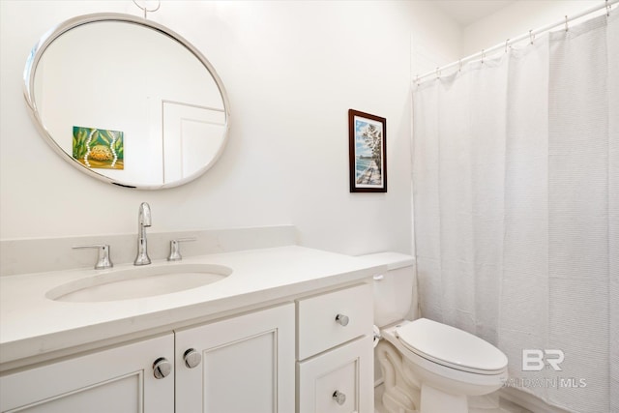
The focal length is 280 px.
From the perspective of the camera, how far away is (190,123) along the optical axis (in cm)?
110

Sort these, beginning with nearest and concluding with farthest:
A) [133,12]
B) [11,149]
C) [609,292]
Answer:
1. [11,149]
2. [133,12]
3. [609,292]

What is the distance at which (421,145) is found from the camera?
1.95 m

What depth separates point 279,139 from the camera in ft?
4.42

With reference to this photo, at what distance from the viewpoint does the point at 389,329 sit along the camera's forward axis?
155cm

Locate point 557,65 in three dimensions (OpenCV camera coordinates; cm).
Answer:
(119, -68, 135)

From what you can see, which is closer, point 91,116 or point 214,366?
point 214,366

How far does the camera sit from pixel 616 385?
1.19 metres

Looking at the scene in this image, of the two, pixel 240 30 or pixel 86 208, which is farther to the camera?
pixel 240 30

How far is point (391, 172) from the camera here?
73.9 inches

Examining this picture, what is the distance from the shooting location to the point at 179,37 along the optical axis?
3.51ft

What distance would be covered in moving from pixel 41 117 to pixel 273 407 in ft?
3.54

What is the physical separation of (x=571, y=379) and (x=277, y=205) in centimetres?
161

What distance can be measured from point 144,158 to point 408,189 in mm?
1629

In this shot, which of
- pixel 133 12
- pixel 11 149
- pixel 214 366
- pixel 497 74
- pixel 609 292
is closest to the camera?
pixel 214 366

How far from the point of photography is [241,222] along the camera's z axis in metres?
1.23

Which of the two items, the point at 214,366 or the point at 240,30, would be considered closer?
the point at 214,366

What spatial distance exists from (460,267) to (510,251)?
11.6 inches

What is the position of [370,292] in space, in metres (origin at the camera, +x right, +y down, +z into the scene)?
(0.20, 0.29, 0.93)

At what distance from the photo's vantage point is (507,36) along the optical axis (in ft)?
7.00

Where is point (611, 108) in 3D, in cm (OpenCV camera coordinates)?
(128, -41, 119)

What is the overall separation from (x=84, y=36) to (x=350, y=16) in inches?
52.7

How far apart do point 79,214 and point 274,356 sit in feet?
2.55
